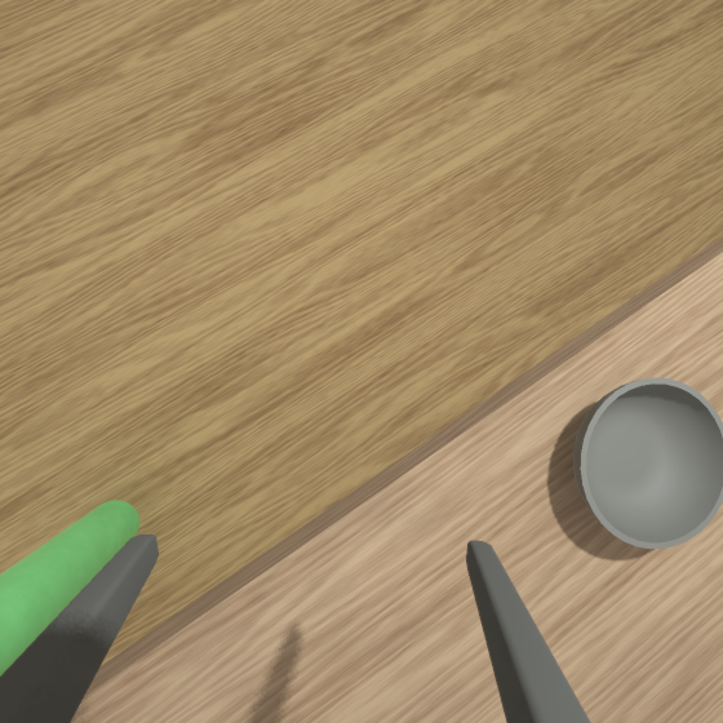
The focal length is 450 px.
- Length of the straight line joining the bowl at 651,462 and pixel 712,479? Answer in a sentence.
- The 3D distance between the bowl at 651,462 and pixel 712,479 comes to 0.026 m.
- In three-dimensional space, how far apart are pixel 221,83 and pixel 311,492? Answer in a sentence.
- The Euclidean distance from pixel 221,83 to pixel 311,492 measures 0.854 m.
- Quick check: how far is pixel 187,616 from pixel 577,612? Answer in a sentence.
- From pixel 187,616 to pixel 577,612 it is 0.200 m.
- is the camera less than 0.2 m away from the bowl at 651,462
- No
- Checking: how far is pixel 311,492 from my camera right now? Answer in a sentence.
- Pixel 311,492 has a depth from the camera of 0.919 m.
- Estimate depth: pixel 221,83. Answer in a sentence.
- The range from the camera to pixel 221,83 is 0.912 m.
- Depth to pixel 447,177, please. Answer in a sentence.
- The camera is separated from pixel 447,177 by 0.983 m.
